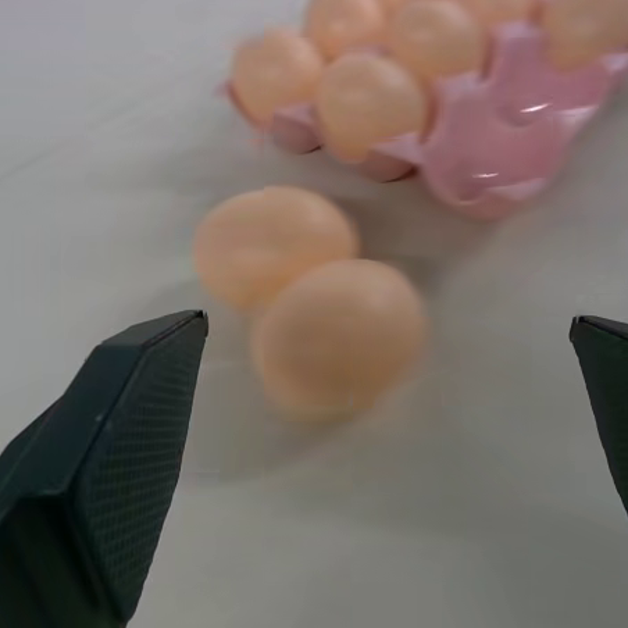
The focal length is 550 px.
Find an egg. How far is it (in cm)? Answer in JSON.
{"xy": [339, 336], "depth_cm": 12.7}
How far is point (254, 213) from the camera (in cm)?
15.4
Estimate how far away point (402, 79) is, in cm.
17.9
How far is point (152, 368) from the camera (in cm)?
7.4
